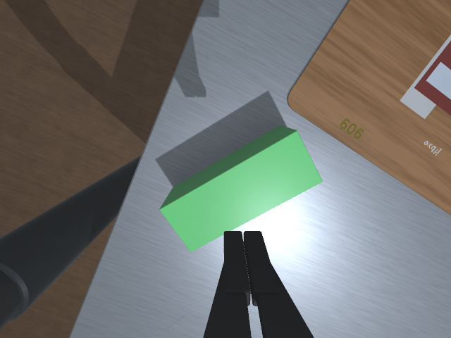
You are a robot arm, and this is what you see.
The segment joining the block at x=240, y=187 and the point at x=359, y=189 has a length of 6 inches.
Relative to the camera, the block at x=240, y=187 sits at a depth of 7 inches.
For the point at x=359, y=189 versus the point at x=55, y=313, closer to the camera is the point at x=359, y=189.
The straight-line distance between the point at x=369, y=189 and the point at x=55, y=313 is 71 inches.
By my estimate, the point at x=369, y=189 is 10 inches from the camera.
A string stretched from the point at x=175, y=28 to the point at x=178, y=300 would measure 40 inches.
